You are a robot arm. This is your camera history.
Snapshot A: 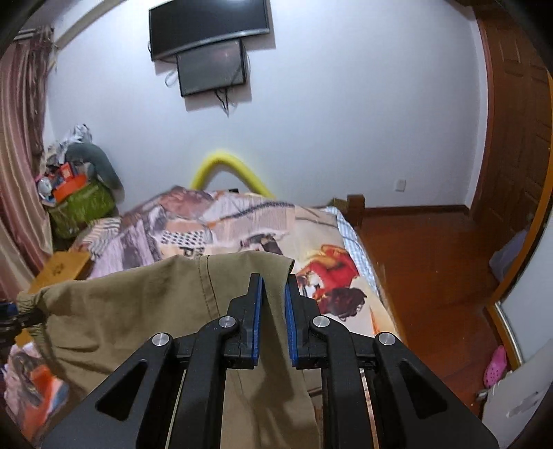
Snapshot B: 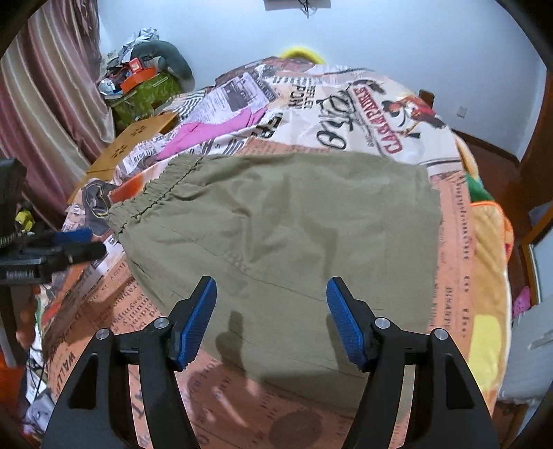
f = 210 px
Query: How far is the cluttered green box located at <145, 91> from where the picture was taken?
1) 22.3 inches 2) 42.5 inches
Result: 2
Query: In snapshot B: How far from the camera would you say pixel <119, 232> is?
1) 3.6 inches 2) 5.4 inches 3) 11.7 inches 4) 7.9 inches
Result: 4
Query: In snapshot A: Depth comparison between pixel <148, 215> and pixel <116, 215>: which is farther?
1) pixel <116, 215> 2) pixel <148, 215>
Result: 1
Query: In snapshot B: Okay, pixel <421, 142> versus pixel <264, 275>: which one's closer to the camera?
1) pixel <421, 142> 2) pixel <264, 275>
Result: 2
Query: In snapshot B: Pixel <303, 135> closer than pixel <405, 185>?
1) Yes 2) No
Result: 2
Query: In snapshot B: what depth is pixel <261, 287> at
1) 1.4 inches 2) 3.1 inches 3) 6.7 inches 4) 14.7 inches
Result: 3
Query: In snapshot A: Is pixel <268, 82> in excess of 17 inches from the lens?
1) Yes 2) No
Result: 1
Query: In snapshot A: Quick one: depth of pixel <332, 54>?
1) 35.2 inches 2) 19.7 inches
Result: 1
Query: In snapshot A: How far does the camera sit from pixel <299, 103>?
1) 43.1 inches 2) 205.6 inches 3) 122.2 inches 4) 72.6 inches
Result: 1
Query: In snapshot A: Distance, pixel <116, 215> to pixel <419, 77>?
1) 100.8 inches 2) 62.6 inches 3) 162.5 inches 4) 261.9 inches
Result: 1
